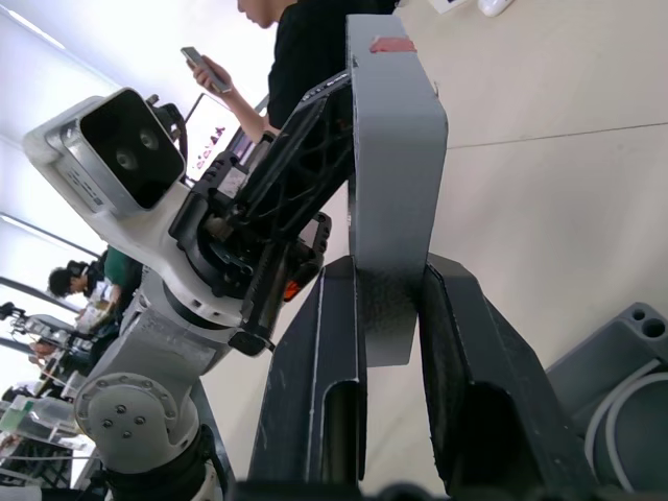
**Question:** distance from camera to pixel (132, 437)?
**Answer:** 20.9 cm

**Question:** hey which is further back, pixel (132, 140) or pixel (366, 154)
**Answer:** pixel (132, 140)

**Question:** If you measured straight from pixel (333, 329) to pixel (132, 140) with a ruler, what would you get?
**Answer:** 13.5 cm

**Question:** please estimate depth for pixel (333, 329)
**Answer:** 6.8 cm

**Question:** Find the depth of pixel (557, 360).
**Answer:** 19.2 cm

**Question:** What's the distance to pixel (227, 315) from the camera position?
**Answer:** 17.8 cm

